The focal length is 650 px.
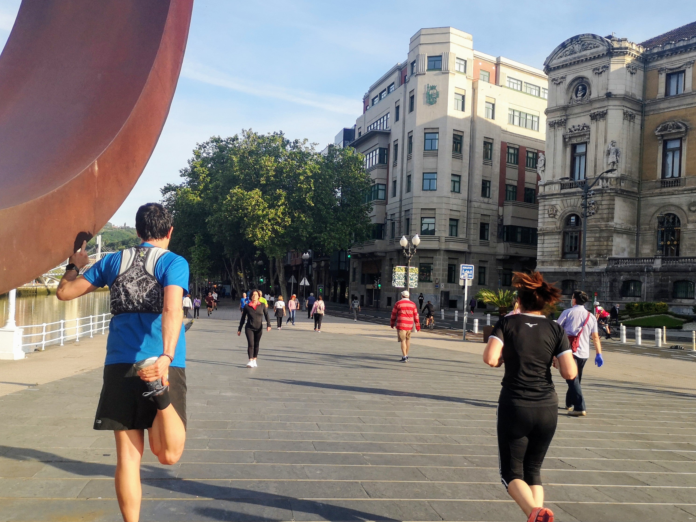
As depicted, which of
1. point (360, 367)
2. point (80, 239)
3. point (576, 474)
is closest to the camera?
point (80, 239)

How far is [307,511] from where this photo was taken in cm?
443

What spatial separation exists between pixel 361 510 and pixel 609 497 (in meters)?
2.03

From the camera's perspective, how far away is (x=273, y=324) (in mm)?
31633

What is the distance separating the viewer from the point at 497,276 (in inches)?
2133

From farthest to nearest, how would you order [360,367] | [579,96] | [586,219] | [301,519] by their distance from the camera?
[579,96] → [586,219] → [360,367] → [301,519]

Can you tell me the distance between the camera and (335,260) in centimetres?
6858

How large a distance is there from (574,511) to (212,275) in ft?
235

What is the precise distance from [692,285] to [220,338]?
1187 inches

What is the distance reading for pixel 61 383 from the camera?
1042 cm

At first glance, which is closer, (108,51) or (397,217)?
(108,51)

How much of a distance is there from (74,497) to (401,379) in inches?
320

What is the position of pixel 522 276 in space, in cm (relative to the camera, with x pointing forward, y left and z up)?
(438, -120, -11)

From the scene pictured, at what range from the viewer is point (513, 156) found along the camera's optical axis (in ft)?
182

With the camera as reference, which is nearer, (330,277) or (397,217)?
(397,217)

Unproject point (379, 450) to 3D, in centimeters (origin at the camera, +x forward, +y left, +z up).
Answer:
(631, -32, -188)

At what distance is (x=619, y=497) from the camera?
16.2 ft

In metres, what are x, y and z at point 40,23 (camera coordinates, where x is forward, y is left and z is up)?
(4.14, 1.87, 1.45)

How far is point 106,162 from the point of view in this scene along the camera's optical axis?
11.7 feet

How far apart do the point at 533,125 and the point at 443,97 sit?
35.0ft

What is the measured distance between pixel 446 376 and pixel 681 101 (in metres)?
38.7

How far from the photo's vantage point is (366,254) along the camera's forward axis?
194ft

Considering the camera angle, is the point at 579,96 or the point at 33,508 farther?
the point at 579,96
